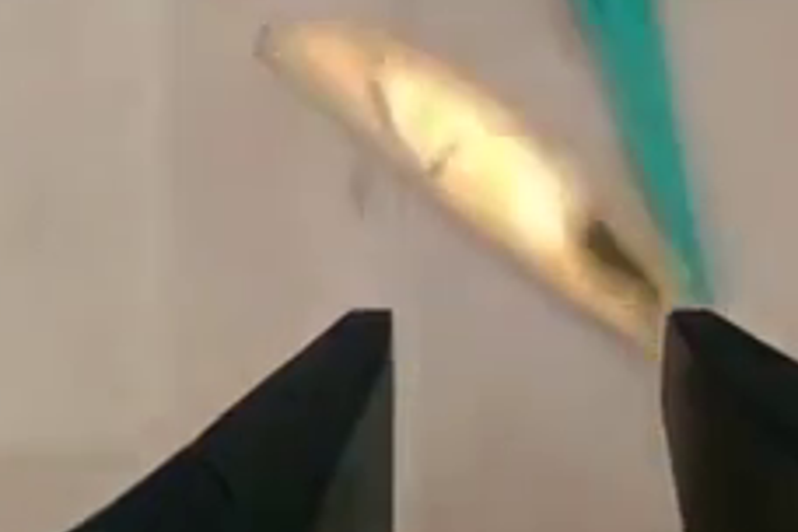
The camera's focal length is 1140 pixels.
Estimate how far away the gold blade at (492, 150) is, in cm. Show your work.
Actual size ≈ 2.1 cm
Endpoints: (450, 204), (517, 119)
Apparent size = sqrt((517 - 450)^2 + (204 - 119)^2) = 108 px
Depth = focal length * actual size / apparent size = 1140 * 2.1 / 108 = 22.2 cm
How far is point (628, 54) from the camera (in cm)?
21.9
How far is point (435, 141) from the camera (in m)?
0.219
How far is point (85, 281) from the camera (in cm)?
21.8
